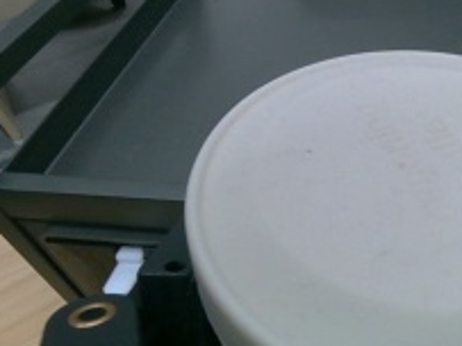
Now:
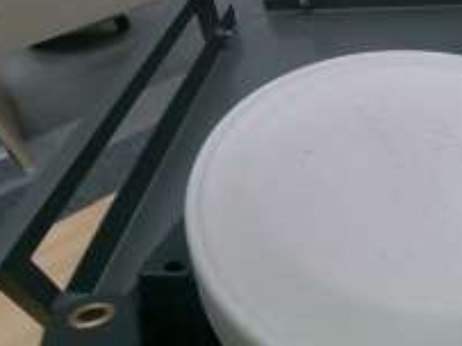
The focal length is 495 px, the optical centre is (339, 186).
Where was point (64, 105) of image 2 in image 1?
[56, 80]
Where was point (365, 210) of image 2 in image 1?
moved
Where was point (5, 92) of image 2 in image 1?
out of view
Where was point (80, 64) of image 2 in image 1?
[74, 41]
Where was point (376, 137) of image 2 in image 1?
moved
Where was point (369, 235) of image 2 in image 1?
moved
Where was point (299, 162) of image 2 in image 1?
moved
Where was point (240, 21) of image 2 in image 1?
out of view
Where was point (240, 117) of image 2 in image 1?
on the gripper
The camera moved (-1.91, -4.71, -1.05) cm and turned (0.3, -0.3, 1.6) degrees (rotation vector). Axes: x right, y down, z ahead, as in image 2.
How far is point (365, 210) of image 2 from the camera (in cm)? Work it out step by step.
Match in image 1: it moved, so can't triangulate
Estimated depth ≈ 7.1 cm
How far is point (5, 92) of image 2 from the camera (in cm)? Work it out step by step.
Match in image 1: out of view, so can't triangulate
Estimated depth ≈ 175.1 cm
